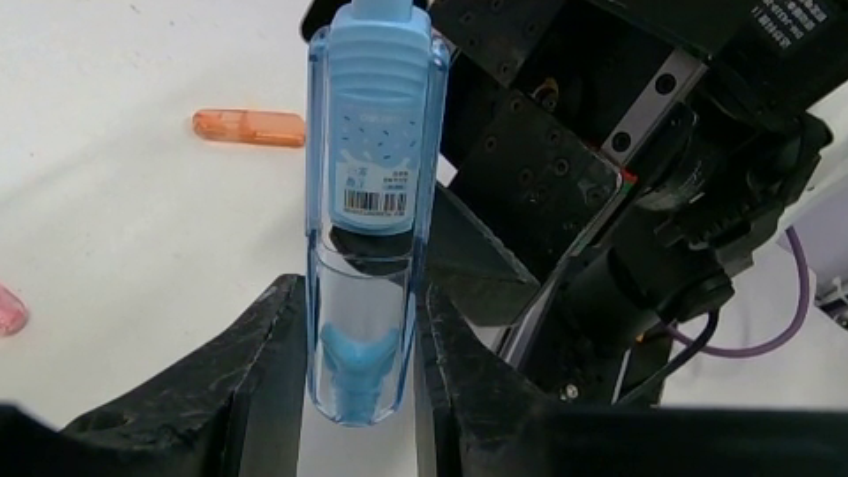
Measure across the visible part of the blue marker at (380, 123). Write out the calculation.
True size ≈ 2.4 cm
Edges: (309, 121), (440, 125)
Size in the image = √((440 − 309)² + (125 − 121)²) = 131 px
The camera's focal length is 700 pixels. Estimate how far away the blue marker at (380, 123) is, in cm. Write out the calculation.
Distance = focal length × true size ÷ size in the image = 700 × 2.4 ÷ 131 = 12.8 cm
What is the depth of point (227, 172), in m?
0.474
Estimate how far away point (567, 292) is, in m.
0.510
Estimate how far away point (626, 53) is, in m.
0.212
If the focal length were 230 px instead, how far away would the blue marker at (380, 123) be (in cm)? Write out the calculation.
Distance = focal length × true size ÷ size in the image = 230 × 2.4 ÷ 131 = 4.2 cm
